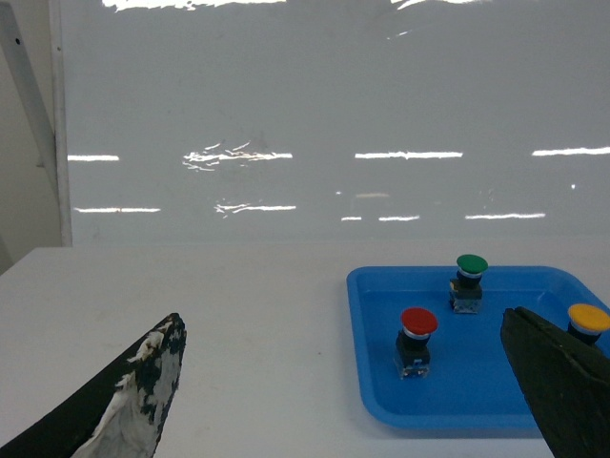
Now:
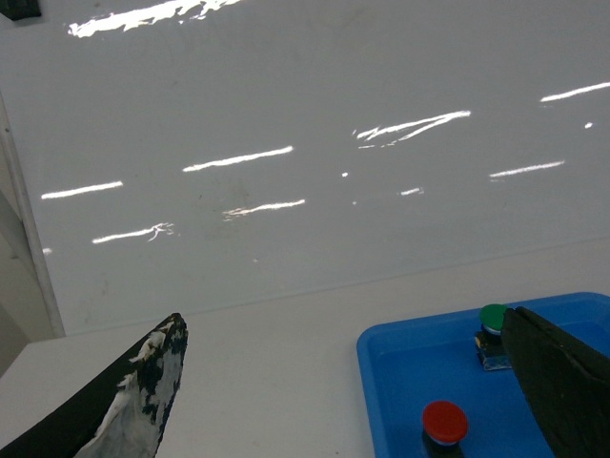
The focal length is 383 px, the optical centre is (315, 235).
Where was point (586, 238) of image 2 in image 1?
[553, 236]
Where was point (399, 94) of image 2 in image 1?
[414, 83]
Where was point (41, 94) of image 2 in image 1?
[97, 22]
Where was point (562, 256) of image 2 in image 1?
[531, 245]
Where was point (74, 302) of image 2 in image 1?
[87, 218]
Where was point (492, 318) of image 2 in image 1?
[468, 263]
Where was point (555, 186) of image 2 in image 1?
[533, 186]
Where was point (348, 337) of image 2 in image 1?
[338, 278]
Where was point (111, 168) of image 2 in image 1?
[147, 100]
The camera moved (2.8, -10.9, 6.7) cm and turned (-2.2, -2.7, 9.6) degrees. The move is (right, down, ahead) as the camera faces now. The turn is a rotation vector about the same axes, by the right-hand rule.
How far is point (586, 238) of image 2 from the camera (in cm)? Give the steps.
In image 1: (553, 236)
Lens distortion: small
With the camera's turn undone = (553, 236) rotated by (2.2, 2.7, -9.6) degrees = (575, 179)
Parallax in y = 179 - 238 = -59 px
Pixels from centre = 179 - 235 = -56 px
Depth = (focal length * move down - pixels from centre * move ahead) / parallax = (383 * (-10.9) - (-56) * 6.7) / (-59) = (-4174.7 - (-375.2)) / (-59) = -3799.5 / (-59) = 64.4 cm
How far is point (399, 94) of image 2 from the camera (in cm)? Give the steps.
In image 1: (414, 83)
Lens distortion: small
With the camera's turn undone = (414, 83) rotated by (2.2, 2.7, -9.6) degrees = (406, 47)
Parallax in y = 47 - 94 = -47 px
Pixels from centre = 47 - 235 = -188 px
Depth = (focal length * move down - pixels from centre * move ahead) / parallax = (383 * (-10.9) - (-188) * 6.7) / (-47) = (-4174.7 - (-1259.6)) / (-47) = -2915.1 / (-47) = 62.0 cm
